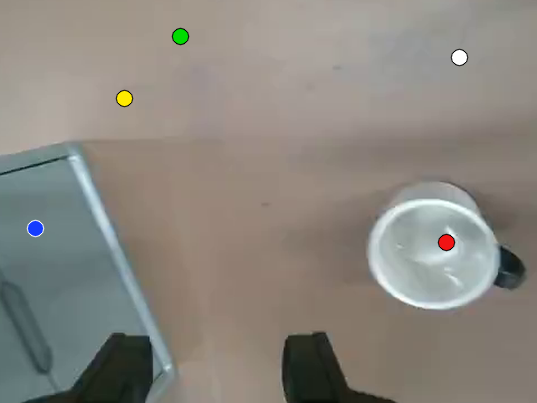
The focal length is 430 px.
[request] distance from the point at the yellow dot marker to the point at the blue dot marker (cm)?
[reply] The distance is about 18.1 cm.
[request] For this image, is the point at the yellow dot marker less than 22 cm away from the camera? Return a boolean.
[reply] false
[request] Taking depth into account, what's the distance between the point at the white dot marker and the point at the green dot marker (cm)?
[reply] roughly 27.6 cm
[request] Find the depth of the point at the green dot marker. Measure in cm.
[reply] I'd say 46.1 cm.
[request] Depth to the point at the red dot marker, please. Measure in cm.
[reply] The point at the red dot marker sits about 42.7 cm away.
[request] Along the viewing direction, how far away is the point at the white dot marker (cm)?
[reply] Roughly 38.4 cm from the viewpoint.
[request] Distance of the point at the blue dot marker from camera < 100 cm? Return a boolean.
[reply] true
